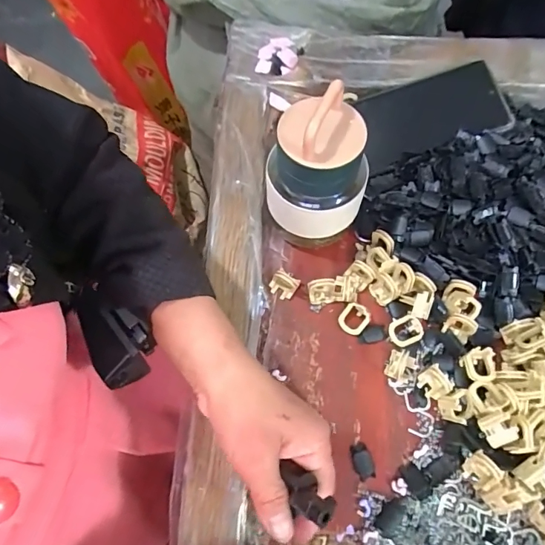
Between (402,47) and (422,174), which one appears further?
(402,47)

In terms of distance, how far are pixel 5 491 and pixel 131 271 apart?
128mm

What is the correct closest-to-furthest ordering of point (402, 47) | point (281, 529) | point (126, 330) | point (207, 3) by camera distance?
point (281, 529) → point (126, 330) → point (402, 47) → point (207, 3)

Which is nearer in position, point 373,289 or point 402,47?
point 373,289

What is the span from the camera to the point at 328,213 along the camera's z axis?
1.048 feet

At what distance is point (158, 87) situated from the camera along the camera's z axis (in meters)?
0.914

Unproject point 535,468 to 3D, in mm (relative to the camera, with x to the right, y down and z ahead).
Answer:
(174, 129, 276)

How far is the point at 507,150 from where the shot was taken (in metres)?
0.371

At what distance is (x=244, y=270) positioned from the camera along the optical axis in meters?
0.355

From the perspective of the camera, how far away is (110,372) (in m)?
0.269

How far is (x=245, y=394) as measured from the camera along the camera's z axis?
24.2 cm

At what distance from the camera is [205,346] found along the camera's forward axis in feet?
0.833

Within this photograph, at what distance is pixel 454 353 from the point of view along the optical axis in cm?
33.5

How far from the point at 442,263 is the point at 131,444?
28.8 cm

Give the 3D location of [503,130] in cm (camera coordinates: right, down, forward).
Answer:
(20.5, -12.6, 38.0)

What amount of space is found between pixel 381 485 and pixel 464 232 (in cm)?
20.7

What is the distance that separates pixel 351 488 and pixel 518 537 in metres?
0.116

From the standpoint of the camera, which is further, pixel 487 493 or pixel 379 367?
pixel 379 367

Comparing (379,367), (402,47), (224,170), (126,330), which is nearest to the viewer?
(126,330)

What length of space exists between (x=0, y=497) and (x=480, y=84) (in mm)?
444

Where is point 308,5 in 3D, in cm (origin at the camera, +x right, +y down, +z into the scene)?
(4.1, -29.8, 49.0)

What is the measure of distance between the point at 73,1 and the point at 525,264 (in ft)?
2.458

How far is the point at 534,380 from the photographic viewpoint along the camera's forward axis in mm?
308
